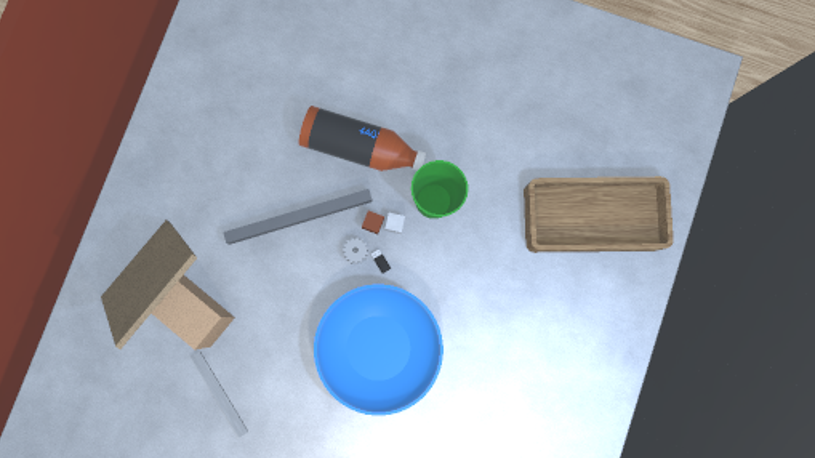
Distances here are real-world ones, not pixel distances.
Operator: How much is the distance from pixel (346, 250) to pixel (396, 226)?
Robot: 8.4cm.
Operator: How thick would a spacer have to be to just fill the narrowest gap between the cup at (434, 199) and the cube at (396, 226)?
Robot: 2.2cm.
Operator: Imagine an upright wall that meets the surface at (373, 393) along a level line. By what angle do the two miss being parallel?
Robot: 59°.
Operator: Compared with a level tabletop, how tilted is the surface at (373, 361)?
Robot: 0°.
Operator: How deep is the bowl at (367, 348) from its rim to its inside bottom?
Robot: 4.3cm.
